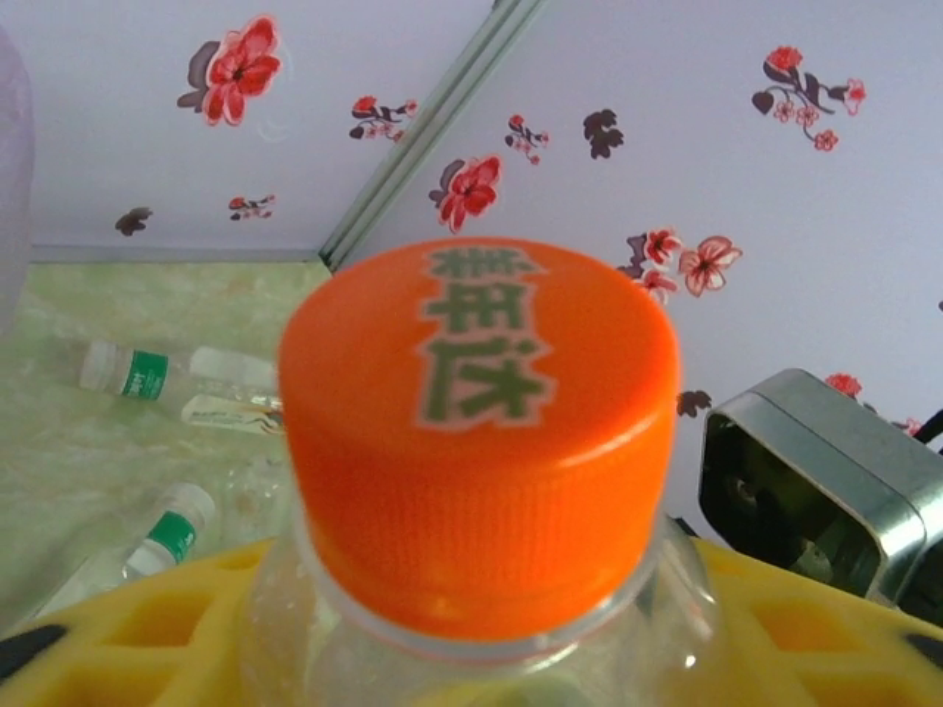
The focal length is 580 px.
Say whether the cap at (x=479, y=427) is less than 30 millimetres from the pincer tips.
no
